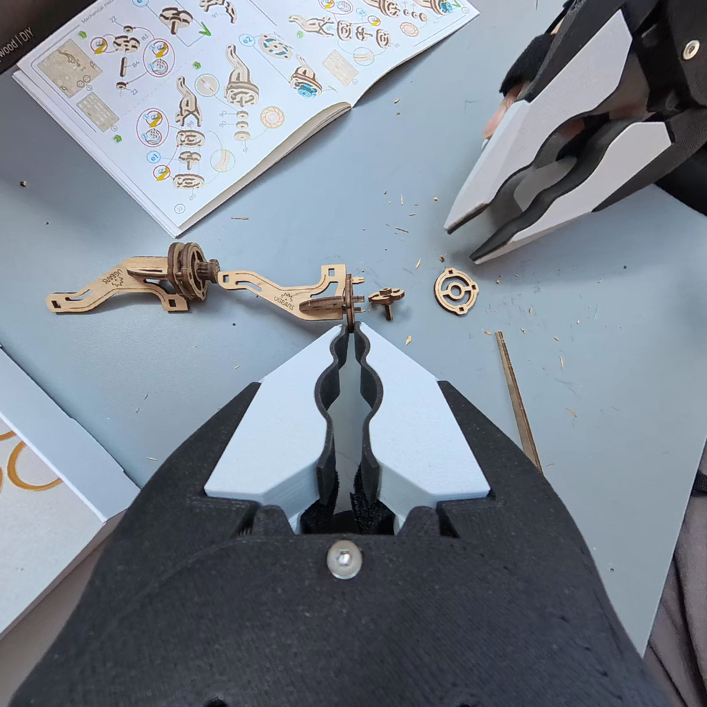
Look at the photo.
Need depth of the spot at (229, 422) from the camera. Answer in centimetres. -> It's about 8.2 cm away.
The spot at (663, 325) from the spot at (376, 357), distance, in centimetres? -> About 24.5 cm, straight-line.
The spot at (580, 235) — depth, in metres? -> 0.221 m.
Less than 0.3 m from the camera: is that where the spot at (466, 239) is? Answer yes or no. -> yes
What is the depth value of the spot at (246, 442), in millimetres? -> Its depth is about 76 mm.
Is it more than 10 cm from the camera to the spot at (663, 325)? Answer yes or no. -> yes
